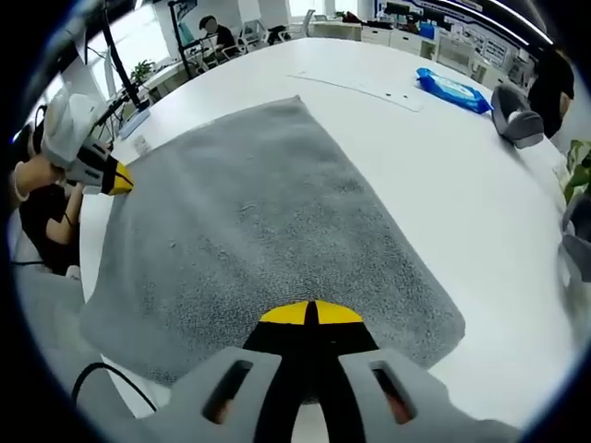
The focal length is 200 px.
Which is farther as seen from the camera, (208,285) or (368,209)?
(368,209)

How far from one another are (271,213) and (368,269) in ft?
0.280

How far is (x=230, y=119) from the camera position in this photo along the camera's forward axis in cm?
24.7

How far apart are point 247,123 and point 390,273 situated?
24.3 cm

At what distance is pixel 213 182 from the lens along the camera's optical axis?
18.2cm

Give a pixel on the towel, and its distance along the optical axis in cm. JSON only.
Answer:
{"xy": [249, 221], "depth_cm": 15.3}

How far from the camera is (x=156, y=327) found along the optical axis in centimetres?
11.0

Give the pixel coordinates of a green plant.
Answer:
(578,166)

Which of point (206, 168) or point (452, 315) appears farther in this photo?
point (206, 168)

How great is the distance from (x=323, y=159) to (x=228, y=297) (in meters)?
0.147

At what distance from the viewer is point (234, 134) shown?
0.224 m

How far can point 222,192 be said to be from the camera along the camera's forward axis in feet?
0.569

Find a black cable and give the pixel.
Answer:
[98, 365]

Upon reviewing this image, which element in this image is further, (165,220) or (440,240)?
(165,220)

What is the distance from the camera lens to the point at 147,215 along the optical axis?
173 mm

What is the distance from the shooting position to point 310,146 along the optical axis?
0.636 ft

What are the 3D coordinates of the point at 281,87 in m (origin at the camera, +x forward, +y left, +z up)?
(0.306, 0.046, 0.241)

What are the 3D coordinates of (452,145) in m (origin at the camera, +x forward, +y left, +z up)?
(0.193, -0.194, 0.094)

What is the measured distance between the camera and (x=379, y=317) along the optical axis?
0.107 metres

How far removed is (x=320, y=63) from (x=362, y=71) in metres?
0.119

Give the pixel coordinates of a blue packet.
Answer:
[452, 88]

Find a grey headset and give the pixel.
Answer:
[516,116]
